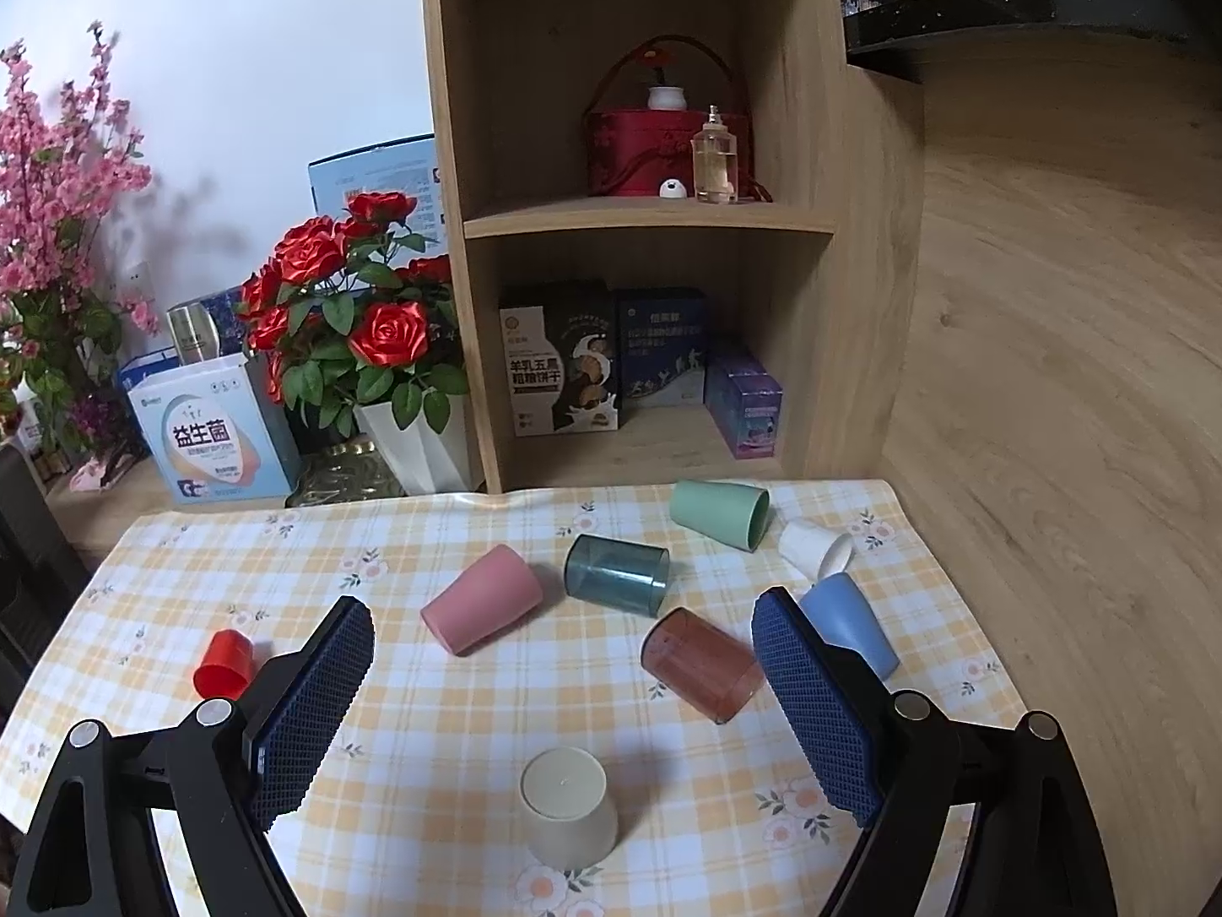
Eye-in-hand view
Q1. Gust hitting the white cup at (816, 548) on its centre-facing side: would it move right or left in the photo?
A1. right

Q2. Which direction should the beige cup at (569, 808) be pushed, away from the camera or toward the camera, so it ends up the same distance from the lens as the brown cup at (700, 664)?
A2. away from the camera

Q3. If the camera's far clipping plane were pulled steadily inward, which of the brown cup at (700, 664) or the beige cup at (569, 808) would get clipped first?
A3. the brown cup

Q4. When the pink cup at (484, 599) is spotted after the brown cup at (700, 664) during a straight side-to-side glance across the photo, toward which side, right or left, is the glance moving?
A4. left

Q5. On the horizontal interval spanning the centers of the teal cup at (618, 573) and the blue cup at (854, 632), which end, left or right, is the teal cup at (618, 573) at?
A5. left

